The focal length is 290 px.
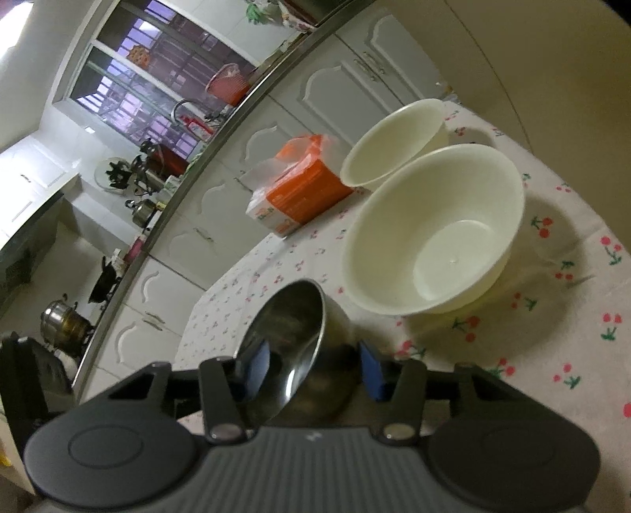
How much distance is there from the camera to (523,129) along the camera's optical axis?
497 mm

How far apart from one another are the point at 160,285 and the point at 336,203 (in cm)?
144.0

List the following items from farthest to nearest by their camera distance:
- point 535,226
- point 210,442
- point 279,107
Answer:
point 279,107, point 535,226, point 210,442

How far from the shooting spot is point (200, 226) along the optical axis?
4.522 feet

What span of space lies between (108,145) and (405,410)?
2156 millimetres

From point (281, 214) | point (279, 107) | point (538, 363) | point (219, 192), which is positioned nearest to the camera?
point (538, 363)

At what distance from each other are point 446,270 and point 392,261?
0.035 metres

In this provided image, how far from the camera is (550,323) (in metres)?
0.095

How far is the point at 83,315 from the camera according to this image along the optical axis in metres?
1.313

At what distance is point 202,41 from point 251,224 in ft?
3.760

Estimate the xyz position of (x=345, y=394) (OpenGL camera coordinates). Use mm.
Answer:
(14, -57, -136)

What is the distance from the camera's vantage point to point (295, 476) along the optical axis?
46 mm

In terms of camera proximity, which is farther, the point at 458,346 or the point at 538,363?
the point at 458,346

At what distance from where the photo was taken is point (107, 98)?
51.81 inches

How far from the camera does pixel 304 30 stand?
0.981 metres

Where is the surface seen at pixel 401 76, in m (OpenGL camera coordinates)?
(0.338, 0.801, -0.943)

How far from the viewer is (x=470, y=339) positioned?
12.4 centimetres

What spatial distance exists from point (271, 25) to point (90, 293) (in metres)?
1.844

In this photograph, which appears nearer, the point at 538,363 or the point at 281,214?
the point at 538,363

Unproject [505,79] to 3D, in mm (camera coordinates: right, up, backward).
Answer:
(381, 399, -400)

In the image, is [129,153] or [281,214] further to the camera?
[129,153]

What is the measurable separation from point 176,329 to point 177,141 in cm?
113.9

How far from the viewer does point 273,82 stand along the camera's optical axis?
0.965m
